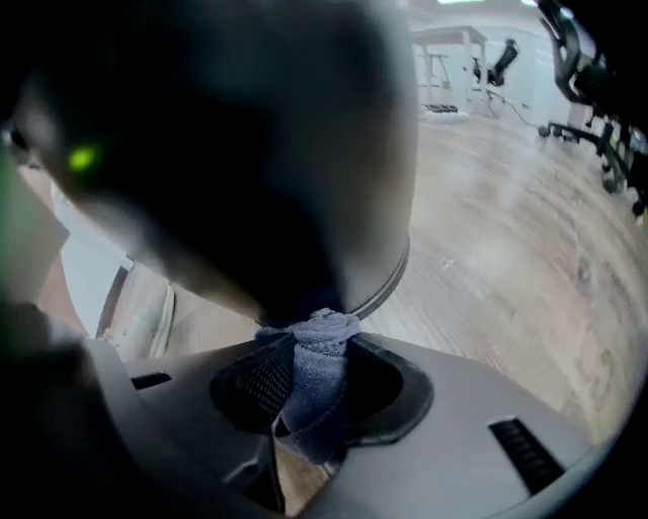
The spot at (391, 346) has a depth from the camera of 7 cm.
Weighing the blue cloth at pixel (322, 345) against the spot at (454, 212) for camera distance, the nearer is the blue cloth at pixel (322, 345).
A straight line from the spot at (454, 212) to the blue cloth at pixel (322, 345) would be 20 cm long.
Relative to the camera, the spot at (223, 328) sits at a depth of 16 cm.
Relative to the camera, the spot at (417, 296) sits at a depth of 12 cm.
